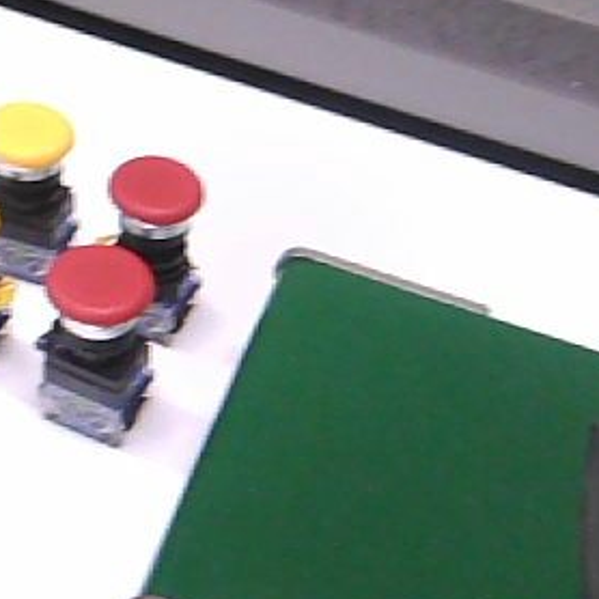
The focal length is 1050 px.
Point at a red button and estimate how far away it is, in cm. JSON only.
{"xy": [158, 190], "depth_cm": 41.3}
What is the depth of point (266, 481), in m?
0.332
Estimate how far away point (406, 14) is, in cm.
53.9
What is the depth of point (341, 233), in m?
0.521
